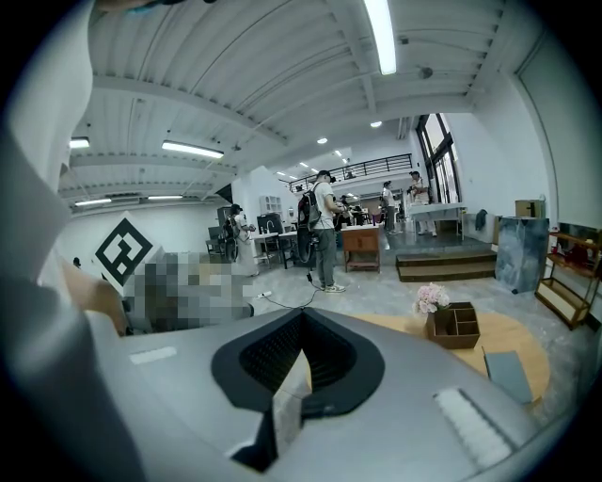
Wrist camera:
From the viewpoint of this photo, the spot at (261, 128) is 6.9 feet away.
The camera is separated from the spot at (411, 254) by 6.5 feet.
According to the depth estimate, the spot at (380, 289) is 5.2 feet from the camera.
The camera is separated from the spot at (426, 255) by 5.8 feet.
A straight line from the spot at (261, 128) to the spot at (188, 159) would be 6.6 feet long.
